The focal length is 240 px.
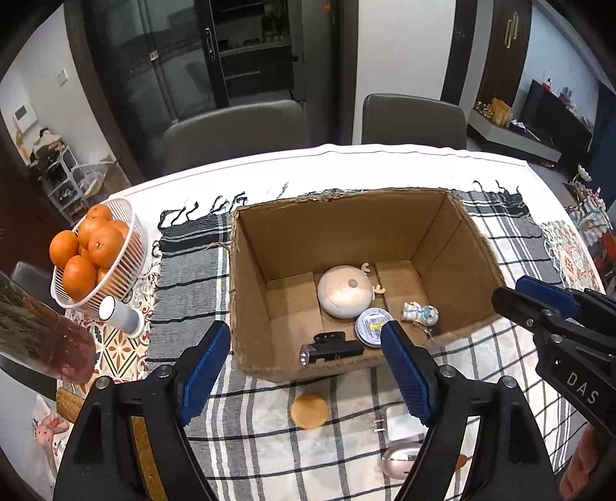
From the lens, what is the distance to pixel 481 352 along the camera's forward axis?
0.259 metres

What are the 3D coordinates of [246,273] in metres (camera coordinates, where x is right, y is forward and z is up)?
(-0.054, 0.214, -0.010)

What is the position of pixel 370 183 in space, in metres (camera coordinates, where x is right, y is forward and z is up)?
(0.131, 0.445, 0.157)

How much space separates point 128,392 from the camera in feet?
0.185

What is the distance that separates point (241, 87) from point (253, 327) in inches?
128.59

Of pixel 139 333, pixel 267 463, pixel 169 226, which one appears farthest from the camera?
pixel 169 226

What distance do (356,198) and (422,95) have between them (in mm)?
1442

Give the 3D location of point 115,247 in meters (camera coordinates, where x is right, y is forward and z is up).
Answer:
(-0.296, 0.282, 0.023)

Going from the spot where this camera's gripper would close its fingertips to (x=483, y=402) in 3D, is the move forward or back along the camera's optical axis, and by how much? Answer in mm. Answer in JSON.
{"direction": "back", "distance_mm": 78}

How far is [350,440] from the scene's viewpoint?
0.221 meters

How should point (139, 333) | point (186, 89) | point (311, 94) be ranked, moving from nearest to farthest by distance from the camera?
point (139, 333) → point (186, 89) → point (311, 94)

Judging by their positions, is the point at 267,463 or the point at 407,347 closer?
the point at 407,347

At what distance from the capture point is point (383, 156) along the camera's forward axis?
0.498 metres

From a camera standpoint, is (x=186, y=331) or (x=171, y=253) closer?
(x=186, y=331)

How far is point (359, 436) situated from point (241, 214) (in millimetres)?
282

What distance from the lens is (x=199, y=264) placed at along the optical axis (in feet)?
1.178

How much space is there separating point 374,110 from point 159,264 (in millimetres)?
615

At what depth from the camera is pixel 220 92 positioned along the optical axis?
3.390 feet

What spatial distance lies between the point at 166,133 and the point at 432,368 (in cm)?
65.3

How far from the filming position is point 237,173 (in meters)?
0.482

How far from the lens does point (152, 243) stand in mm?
391

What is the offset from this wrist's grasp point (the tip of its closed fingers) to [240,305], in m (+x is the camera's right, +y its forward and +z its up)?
(-0.049, 0.044, 0.002)

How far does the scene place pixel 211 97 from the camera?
1065 mm

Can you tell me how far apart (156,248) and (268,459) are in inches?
15.58

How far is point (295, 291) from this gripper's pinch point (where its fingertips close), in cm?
18.5

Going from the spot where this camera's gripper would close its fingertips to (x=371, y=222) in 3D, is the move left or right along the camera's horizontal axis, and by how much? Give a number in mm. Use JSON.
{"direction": "right", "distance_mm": 73}

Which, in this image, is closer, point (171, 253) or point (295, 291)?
point (295, 291)
